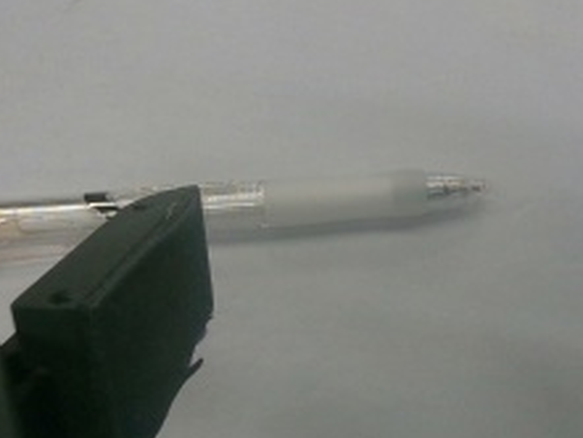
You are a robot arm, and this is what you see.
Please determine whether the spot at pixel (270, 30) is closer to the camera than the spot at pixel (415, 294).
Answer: No
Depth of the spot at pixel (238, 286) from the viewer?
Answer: 14.0 cm
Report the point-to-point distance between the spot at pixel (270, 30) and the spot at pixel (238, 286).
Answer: 8.8 cm
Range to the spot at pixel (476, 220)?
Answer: 14.0 cm
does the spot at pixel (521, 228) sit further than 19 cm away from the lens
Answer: No
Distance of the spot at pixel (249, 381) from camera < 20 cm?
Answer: Yes
